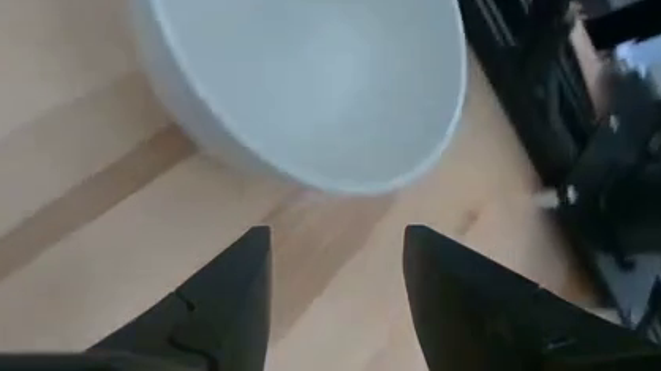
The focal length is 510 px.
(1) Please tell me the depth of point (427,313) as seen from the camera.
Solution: Approx. 95 millimetres.
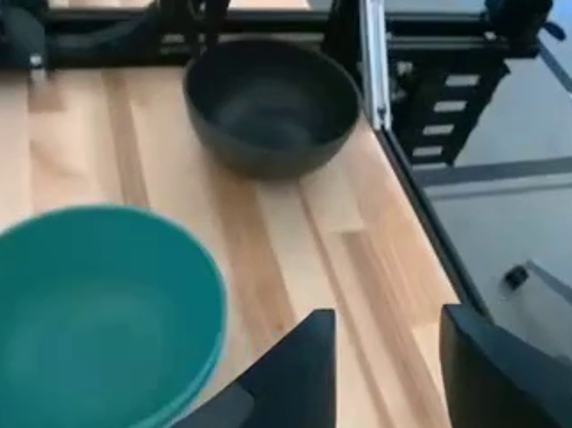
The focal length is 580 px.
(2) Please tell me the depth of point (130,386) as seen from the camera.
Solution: Approx. 368 millimetres.
